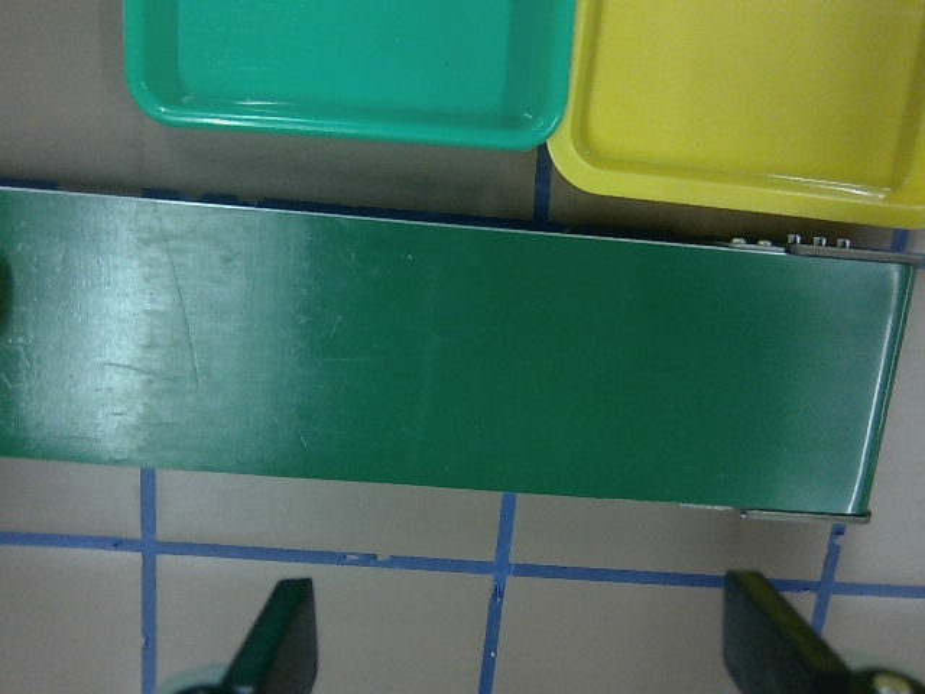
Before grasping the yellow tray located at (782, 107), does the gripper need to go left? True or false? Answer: false
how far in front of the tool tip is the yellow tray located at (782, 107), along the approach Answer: about 0.275 metres
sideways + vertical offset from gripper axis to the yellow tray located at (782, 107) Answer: right by 0.183 metres / up by 0.176 metres
